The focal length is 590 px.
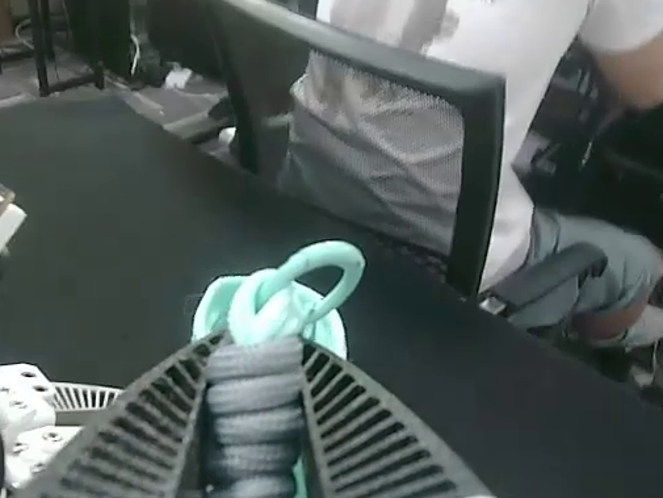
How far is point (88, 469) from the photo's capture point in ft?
0.278

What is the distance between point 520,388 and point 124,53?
2.237m

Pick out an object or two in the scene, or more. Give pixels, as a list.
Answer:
- grey zip pull cord (250, 427)

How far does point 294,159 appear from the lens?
94.7cm

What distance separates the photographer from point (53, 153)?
2.069ft

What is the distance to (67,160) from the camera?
2.050ft

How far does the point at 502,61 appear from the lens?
25.02 inches

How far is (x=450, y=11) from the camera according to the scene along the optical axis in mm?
625

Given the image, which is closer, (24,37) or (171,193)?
(171,193)

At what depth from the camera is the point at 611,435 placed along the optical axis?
17.77 inches

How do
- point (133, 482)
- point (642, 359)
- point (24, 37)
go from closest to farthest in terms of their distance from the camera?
point (133, 482) < point (642, 359) < point (24, 37)

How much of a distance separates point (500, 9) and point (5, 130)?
0.545 m

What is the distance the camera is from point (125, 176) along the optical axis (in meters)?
0.622

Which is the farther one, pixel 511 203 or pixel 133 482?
pixel 511 203

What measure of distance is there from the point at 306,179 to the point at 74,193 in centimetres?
42.1

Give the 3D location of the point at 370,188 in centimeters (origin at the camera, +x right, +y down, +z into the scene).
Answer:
(5.5, -8.4, 83.3)

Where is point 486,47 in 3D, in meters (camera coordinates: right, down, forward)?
(0.160, -0.208, 0.628)

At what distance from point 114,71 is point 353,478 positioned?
253.5 centimetres
